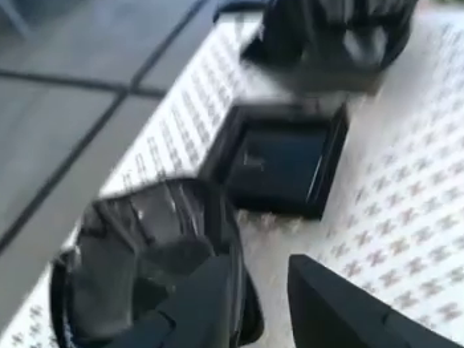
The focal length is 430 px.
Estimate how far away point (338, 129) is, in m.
0.209
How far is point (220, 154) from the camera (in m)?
0.221
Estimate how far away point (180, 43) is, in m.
2.275
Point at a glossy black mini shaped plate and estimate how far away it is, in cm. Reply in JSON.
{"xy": [276, 150], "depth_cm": 22.0}
